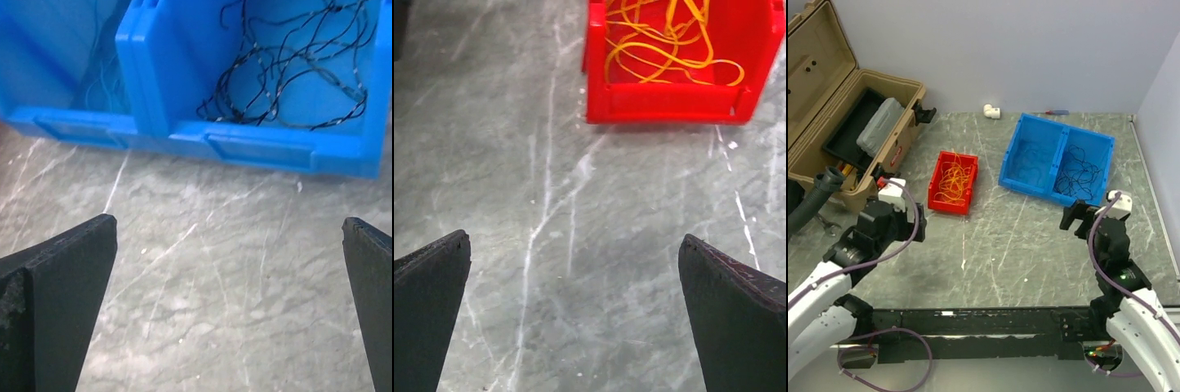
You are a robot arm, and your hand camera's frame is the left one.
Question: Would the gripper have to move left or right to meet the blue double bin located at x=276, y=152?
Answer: For alignment with the blue double bin located at x=276, y=152, the direction of travel is right.

